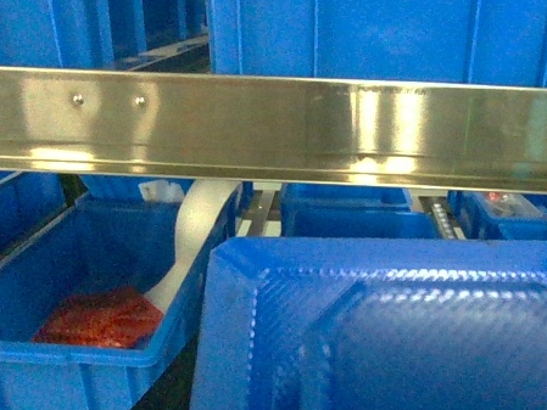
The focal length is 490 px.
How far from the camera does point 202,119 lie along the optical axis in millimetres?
416

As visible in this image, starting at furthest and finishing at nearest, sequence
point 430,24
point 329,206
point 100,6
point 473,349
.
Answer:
point 329,206, point 100,6, point 430,24, point 473,349

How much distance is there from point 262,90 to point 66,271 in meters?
0.827

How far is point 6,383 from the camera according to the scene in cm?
73.3

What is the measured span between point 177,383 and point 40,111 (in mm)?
407

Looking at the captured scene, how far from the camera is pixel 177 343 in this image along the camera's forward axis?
80.1 cm

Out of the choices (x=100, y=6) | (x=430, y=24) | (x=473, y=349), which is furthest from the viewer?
(x=100, y=6)

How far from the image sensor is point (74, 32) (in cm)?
46.0

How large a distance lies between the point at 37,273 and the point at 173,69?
2.069ft

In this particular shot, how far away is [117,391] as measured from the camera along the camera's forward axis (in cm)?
71.3

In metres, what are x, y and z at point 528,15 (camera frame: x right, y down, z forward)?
(0.211, -0.158, 0.383)

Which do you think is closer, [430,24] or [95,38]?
[430,24]

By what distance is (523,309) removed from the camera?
7.1cm

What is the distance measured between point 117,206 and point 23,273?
0.240m

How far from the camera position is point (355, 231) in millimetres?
1125

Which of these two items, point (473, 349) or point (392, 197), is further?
point (392, 197)

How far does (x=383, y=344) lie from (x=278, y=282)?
2.0 centimetres

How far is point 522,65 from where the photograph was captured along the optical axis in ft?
1.322

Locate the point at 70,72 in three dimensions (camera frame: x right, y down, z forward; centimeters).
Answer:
(-16.1, -10.7, 40.9)

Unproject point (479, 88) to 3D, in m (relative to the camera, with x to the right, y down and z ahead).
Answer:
(0.166, -0.095, 0.381)

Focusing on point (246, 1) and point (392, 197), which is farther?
point (392, 197)

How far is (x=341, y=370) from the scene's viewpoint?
0.220ft

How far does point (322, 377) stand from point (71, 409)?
78.3cm
